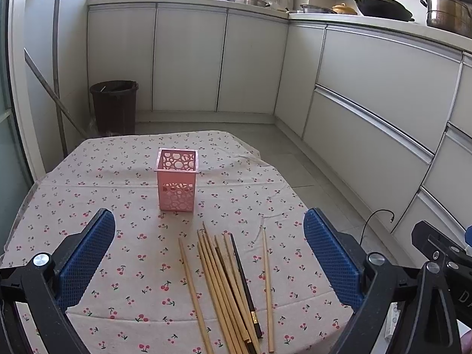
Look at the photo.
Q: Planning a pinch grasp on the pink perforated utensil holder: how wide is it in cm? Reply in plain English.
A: Probably around 6.8cm.
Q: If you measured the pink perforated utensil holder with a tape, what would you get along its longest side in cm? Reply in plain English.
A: around 12.2cm
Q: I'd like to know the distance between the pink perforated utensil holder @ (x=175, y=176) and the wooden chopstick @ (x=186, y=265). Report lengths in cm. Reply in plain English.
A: I get 15.6cm.
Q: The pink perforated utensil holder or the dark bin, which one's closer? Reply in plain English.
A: The pink perforated utensil holder, I think.
